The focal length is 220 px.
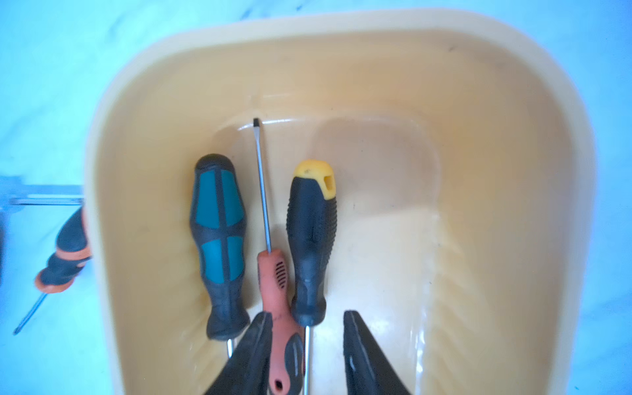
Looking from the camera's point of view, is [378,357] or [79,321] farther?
[79,321]

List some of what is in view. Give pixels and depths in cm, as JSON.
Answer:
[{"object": "yellow-capped black screwdriver", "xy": [310, 239], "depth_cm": 11.0}, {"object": "teal-and-black screwdriver", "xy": [219, 239], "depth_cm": 11.7}, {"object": "orange slotted screwdriver", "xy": [277, 290], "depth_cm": 12.6}, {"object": "storage box", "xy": [102, 171], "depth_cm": 8.4}]

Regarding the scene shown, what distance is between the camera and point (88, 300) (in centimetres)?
16.5

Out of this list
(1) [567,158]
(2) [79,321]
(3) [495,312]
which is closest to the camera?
(1) [567,158]

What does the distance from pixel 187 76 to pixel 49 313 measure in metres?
0.219

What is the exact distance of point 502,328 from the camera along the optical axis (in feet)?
0.284

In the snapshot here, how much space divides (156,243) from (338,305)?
0.354ft

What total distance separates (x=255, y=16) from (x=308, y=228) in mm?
117

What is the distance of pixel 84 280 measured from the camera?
0.163m

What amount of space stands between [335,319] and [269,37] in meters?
0.143

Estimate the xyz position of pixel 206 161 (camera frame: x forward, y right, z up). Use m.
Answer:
(0.117, -0.054, 0.018)

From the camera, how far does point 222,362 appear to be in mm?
153

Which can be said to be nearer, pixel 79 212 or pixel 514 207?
pixel 514 207

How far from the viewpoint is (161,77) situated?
0.259ft

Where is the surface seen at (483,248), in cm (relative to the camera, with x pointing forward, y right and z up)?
(9.6, 7.6, -2.1)

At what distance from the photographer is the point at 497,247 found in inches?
3.46

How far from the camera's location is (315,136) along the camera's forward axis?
5.02 inches

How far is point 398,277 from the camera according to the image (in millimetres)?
134
